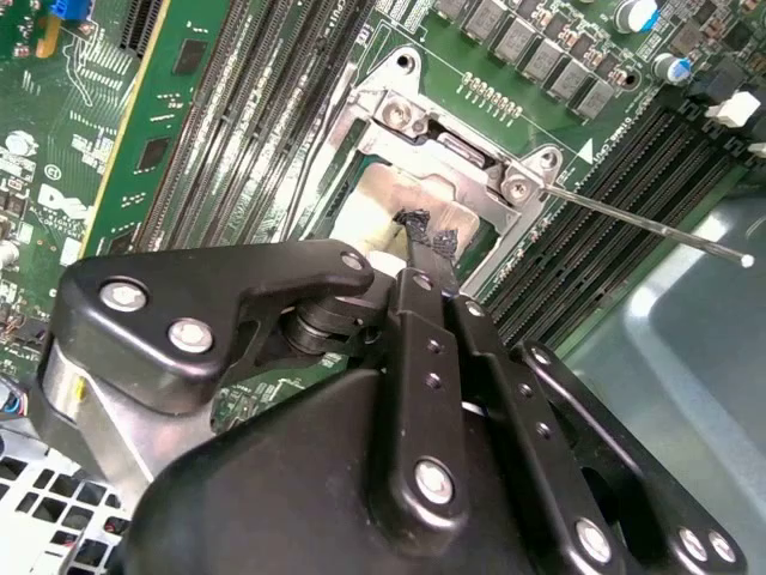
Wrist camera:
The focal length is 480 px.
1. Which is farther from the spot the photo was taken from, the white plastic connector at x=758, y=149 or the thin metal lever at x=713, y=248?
The white plastic connector
